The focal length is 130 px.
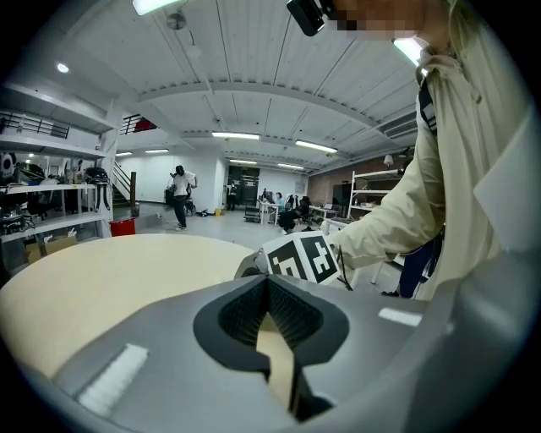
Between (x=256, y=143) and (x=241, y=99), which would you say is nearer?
(x=241, y=99)

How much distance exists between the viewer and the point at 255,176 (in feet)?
16.370

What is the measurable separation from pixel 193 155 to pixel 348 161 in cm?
551.8

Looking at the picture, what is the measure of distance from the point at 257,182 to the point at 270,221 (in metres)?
1.710

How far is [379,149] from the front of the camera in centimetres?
279.6

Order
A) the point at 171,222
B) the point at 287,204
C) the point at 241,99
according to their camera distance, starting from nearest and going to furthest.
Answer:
the point at 241,99 < the point at 171,222 < the point at 287,204

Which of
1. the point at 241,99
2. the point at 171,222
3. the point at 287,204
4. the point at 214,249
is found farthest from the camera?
the point at 287,204

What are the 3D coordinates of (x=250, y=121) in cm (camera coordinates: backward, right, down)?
(-270.7, -51.8, -233.0)

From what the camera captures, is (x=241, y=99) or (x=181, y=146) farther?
(x=181, y=146)

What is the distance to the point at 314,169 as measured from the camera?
5.007 m

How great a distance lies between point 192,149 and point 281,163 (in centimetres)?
341.0

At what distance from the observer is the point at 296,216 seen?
348.0 centimetres

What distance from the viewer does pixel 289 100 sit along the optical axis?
165.3 cm

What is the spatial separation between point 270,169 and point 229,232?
3.081m

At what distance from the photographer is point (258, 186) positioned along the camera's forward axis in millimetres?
4944

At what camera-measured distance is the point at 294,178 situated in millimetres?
5038

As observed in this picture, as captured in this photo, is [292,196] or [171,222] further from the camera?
[292,196]

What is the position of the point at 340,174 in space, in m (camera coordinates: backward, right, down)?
(-4.278, 2.524, -1.530)

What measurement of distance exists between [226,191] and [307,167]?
343.3 centimetres

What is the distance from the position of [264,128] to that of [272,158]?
1679 mm

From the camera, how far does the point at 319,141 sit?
3.350m

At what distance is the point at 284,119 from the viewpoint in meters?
2.538

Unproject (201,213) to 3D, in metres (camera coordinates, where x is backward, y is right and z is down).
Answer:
(-4.267, -2.518, -0.091)
